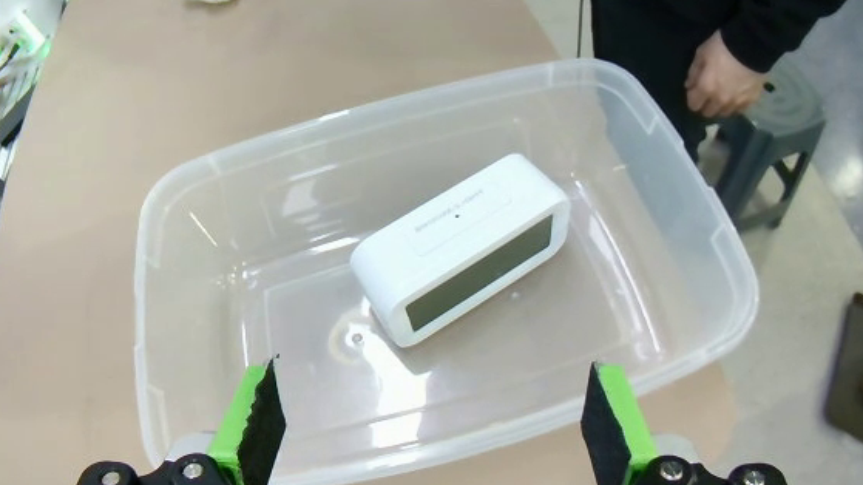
In the depth comparison of the bare white clock and the table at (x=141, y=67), the closer one is the bare white clock.
